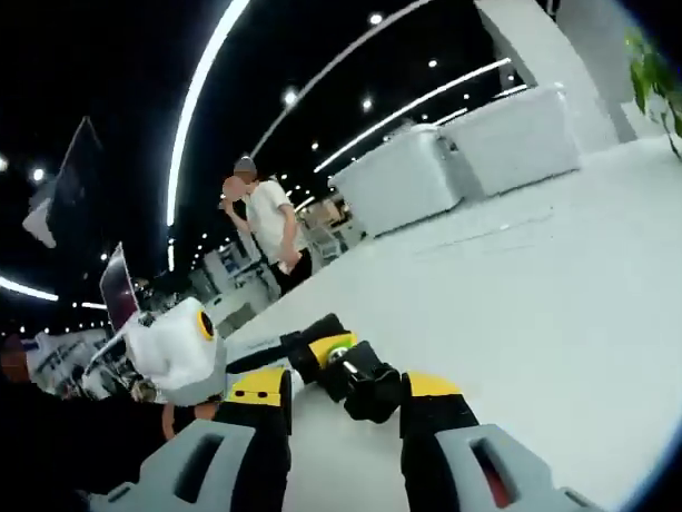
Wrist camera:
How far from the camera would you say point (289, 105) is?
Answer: 287.2 cm.
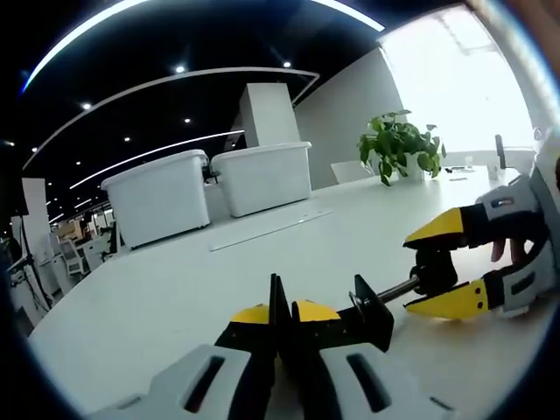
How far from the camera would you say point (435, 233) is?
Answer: 9.1 cm.
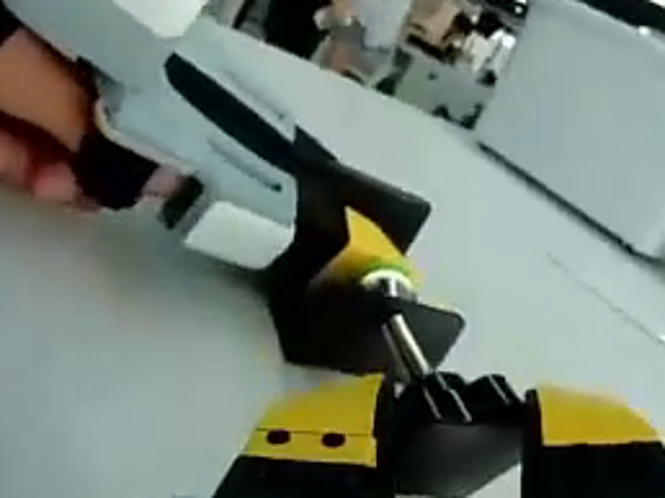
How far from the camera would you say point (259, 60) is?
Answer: 55.5 cm.
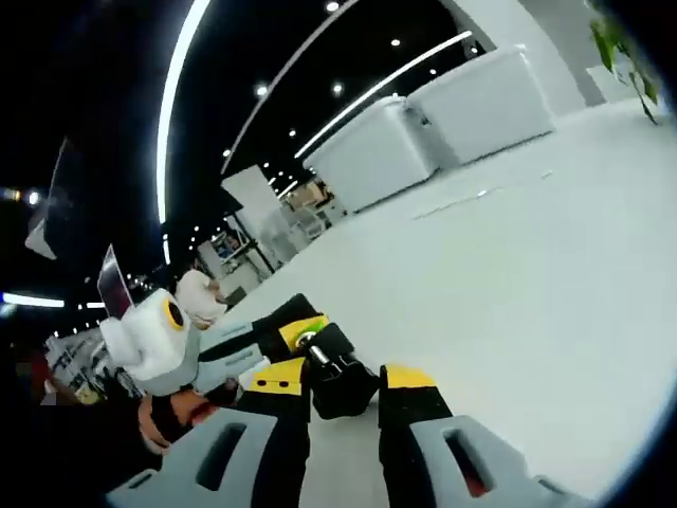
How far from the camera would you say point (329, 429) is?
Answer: 10.8 cm.
